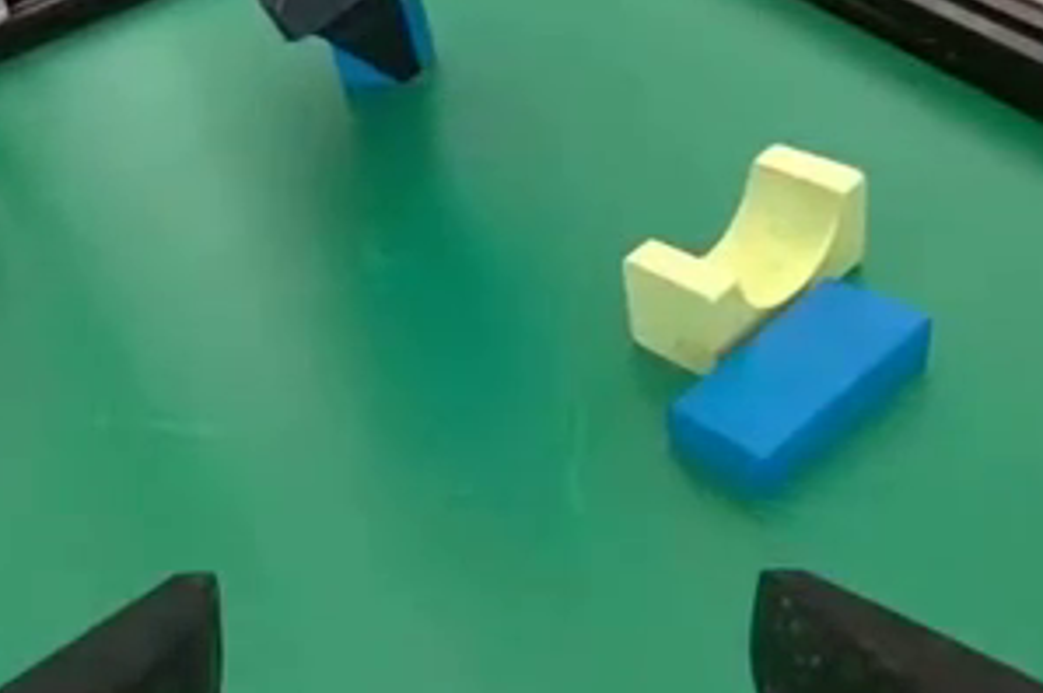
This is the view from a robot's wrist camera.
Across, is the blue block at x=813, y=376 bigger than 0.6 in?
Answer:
Yes
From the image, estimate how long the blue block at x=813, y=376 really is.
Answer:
2.5 in
